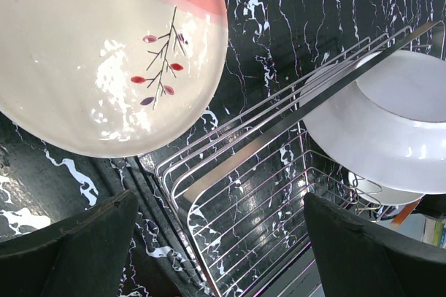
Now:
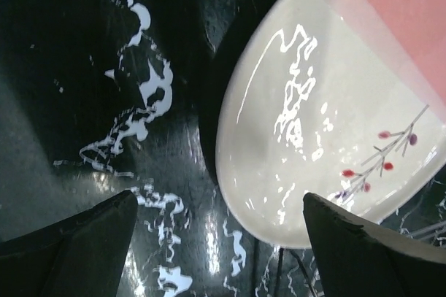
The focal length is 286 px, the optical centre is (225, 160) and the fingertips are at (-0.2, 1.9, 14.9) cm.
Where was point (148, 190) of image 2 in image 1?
out of view
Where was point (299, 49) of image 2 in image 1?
out of view
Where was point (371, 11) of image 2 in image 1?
out of view
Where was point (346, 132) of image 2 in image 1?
[107, 43]
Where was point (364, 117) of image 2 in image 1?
[116, 26]
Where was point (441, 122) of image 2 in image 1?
[199, 18]
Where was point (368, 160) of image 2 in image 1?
[151, 65]
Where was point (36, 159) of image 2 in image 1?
out of view
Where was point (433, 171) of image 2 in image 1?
[221, 62]
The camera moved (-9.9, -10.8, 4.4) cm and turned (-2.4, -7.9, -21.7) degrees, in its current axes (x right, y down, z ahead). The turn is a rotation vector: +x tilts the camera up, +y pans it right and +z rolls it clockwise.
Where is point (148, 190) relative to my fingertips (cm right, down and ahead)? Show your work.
In image 1: out of view, so can't triangulate
Estimated depth ≈ 16.7 cm
Right of the camera = (x - centre x) × depth / focal length = (148 - 225) × 16.7 / 286 = -4.5 cm
Down from the camera = (y - centre y) × depth / focal length = (190 - 160) × 16.7 / 286 = 1.8 cm
Offset = (right, down, depth) - fingertips = (-4.5, 1.8, 16.7) - (-0.2, 1.9, 14.9) = (-4.3, -0.1, 1.8) cm
If I closed now, would that point be between the fingertips? maybe
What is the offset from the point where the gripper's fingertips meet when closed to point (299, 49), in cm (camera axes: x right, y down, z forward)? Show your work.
In image 1: out of view, so can't triangulate
Estimated depth ≈ 14.4 cm
Right of the camera = (x - centre x) × depth / focal length = (299 - 225) × 14.4 / 286 = 3.7 cm
Down from the camera = (y - centre y) × depth / focal length = (49 - 160) × 14.4 / 286 = -5.6 cm
Offset = (right, down, depth) - fingertips = (3.7, -5.6, 14.4) - (-0.2, 1.9, 14.9) = (3.9, -7.5, -0.5) cm
If I closed now, would that point be between the fingertips? no
